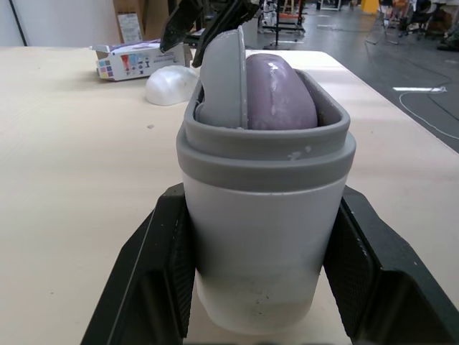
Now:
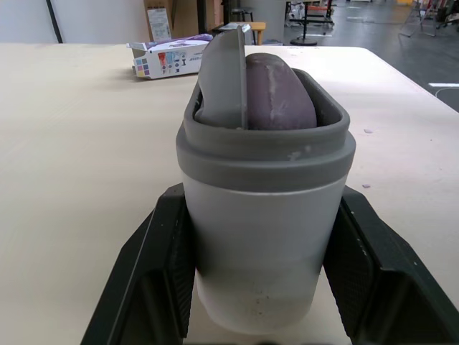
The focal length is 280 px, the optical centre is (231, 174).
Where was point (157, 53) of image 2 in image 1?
[120, 55]
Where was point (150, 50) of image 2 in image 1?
[113, 52]
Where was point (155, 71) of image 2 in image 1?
[119, 73]
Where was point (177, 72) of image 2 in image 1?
[141, 74]
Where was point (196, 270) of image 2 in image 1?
on the gripper
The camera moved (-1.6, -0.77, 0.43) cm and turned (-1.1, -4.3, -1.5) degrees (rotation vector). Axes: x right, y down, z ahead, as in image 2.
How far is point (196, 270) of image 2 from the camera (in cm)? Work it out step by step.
Same point in image 1: it moves with the camera, so can't triangulate
Depth ≈ 8.4 cm
